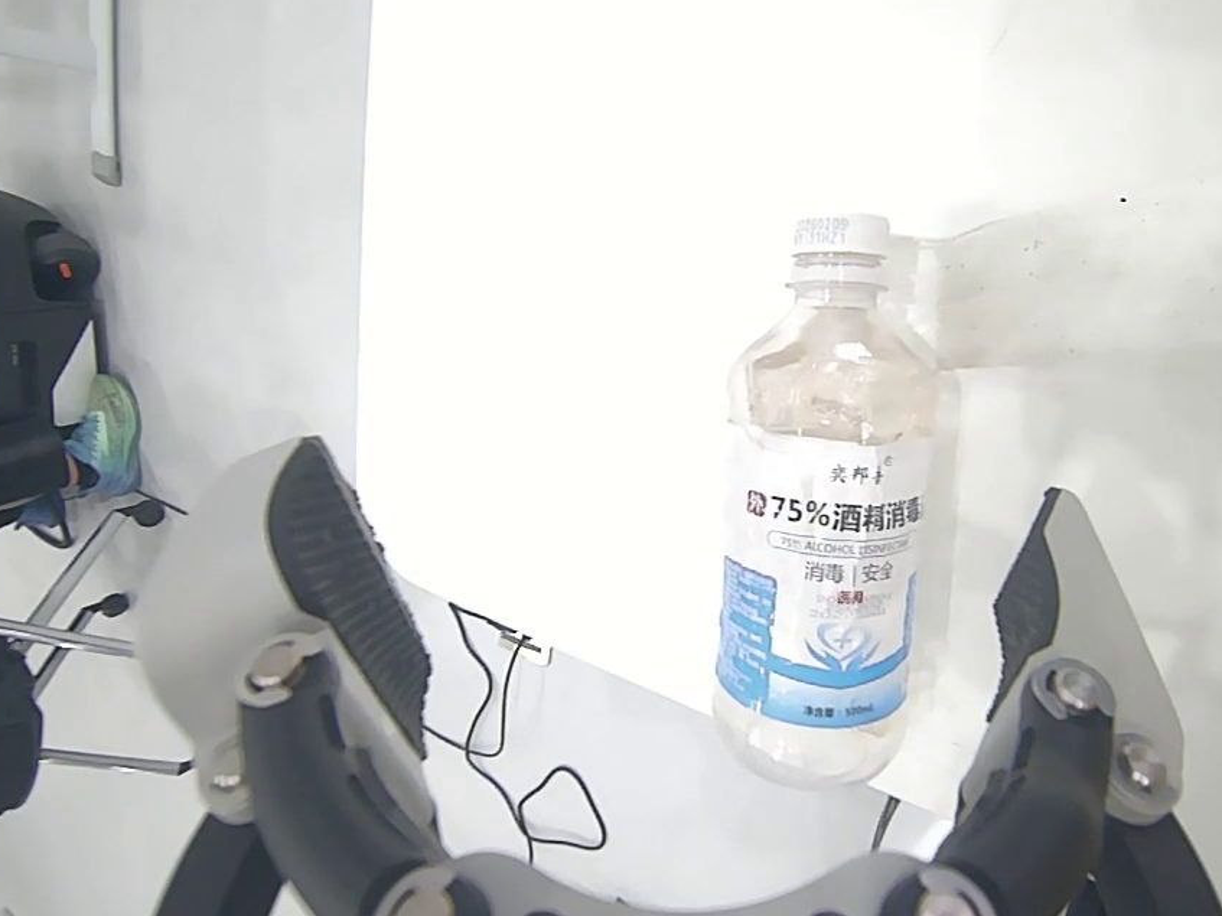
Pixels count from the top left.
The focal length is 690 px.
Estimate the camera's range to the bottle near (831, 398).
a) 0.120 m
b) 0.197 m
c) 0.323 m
b
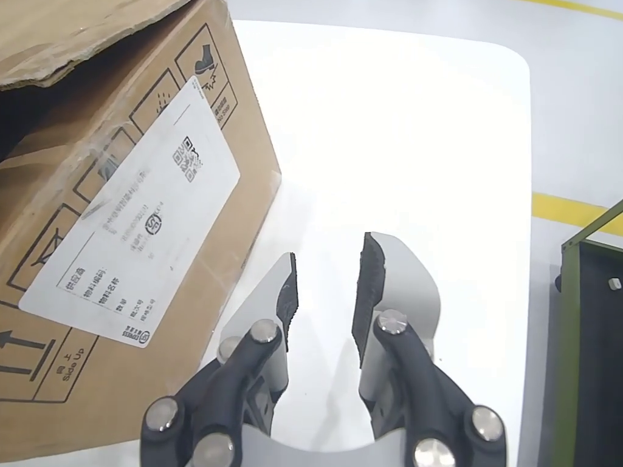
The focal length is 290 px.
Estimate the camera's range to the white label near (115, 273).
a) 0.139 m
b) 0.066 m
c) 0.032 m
a
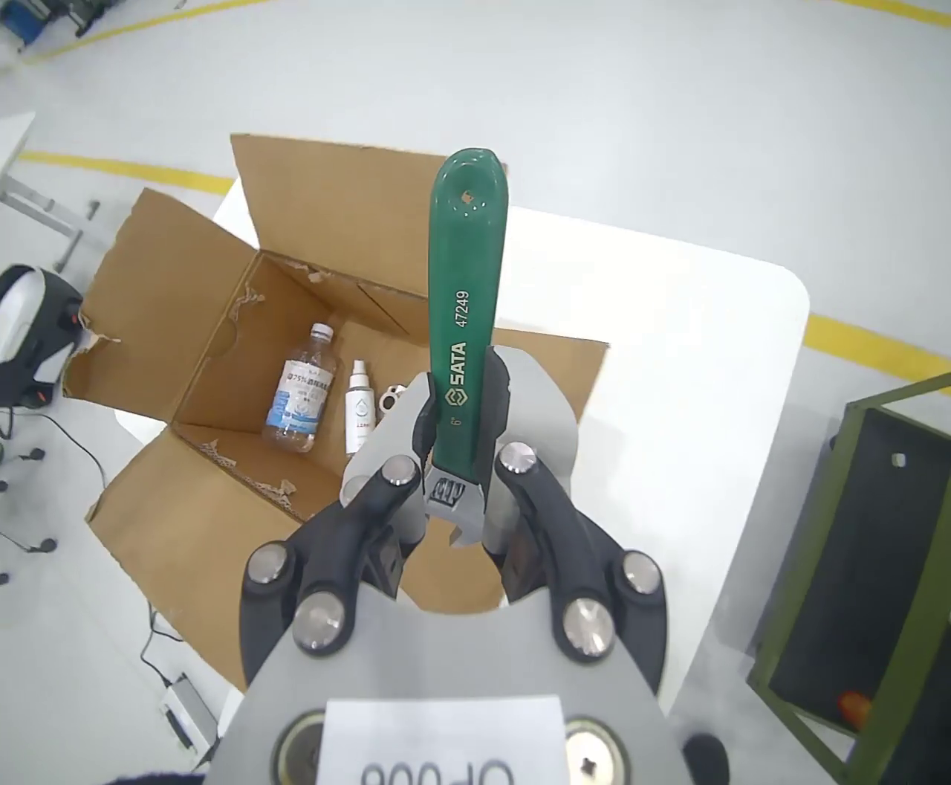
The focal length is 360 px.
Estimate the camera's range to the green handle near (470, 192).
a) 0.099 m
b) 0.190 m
a
